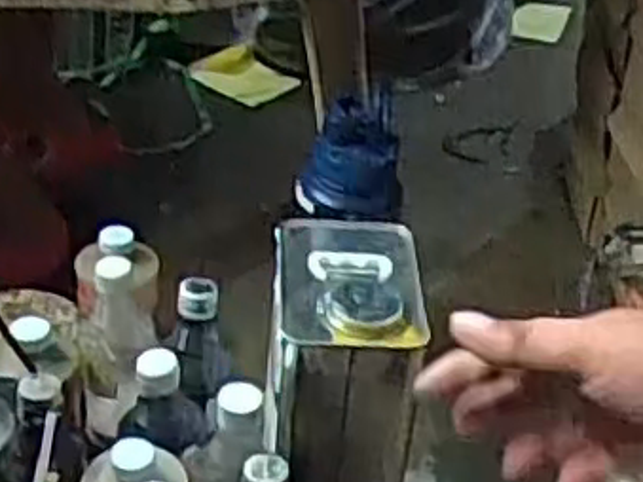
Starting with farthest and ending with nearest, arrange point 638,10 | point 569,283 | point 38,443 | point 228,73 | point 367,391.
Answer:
1. point 228,73
2. point 569,283
3. point 638,10
4. point 367,391
5. point 38,443

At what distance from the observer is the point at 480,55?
1692 mm

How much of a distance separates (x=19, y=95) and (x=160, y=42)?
0.319 m

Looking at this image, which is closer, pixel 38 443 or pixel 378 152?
pixel 38 443

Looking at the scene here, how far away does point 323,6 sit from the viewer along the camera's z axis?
38.17 inches

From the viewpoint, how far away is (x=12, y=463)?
31.48 inches

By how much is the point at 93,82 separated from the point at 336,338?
0.830 metres

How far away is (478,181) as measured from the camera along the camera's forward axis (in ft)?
4.699

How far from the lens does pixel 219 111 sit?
1.520 m

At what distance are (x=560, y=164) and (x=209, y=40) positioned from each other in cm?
52.8

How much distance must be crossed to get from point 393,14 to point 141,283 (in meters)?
0.707

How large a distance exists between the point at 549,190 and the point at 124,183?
1.676 ft

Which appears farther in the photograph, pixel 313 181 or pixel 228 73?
pixel 228 73

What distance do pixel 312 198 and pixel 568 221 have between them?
51.9 centimetres

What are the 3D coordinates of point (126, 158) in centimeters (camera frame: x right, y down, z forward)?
(-23.1, -9.8, 135.9)

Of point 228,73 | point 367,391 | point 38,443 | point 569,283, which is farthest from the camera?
point 228,73

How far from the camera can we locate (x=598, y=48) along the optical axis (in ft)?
4.002

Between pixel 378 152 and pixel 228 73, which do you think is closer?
pixel 378 152

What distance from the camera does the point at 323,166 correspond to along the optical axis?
0.946 m

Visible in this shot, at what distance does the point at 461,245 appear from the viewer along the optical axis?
4.804ft

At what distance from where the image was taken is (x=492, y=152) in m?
1.459

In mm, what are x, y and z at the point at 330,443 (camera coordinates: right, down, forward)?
(7, 157, 900)

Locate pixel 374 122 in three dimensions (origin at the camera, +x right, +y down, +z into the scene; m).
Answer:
(0.042, -0.095, 0.918)
